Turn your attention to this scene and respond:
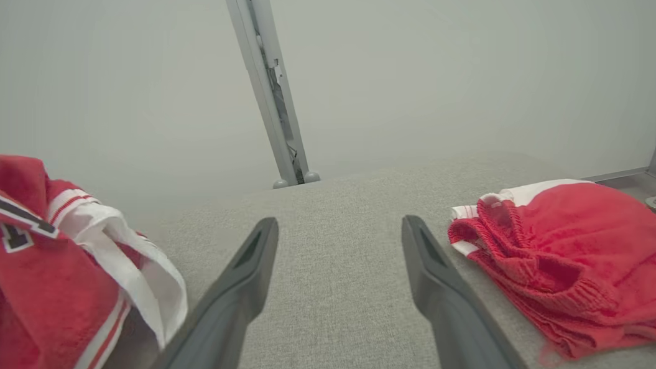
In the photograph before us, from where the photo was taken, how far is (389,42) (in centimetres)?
63.3

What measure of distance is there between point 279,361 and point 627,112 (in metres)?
0.981

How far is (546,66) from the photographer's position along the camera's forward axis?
666 millimetres

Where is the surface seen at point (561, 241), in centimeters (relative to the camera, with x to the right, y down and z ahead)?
(17.2, 4.2, 21.8)

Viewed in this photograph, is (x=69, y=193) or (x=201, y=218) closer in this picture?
(x=69, y=193)

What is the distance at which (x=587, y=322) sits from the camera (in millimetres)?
164

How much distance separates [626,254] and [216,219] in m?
0.390

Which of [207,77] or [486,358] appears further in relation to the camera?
[207,77]

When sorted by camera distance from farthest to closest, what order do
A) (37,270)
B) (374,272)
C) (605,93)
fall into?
(605,93) → (374,272) → (37,270)

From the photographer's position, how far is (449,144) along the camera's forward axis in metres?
0.748

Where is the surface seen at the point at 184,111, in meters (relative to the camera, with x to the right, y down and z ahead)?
(-0.303, -0.155, 0.663)

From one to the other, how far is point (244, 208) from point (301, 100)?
1.166 feet

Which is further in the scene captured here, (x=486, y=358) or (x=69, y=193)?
(x=69, y=193)

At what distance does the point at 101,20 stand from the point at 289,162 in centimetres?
44.4

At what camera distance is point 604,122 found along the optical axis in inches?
28.98

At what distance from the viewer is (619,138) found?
758 mm

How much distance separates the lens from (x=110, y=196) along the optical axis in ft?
2.429

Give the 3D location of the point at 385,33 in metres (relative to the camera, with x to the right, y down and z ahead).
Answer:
(0.116, -0.302, 0.626)

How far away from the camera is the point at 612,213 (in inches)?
8.70

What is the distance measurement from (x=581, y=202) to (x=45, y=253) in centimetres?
36.8

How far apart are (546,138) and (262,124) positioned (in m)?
0.695

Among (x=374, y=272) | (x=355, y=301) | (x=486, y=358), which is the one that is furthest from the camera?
(x=374, y=272)

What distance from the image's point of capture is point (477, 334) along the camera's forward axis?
0.207 feet
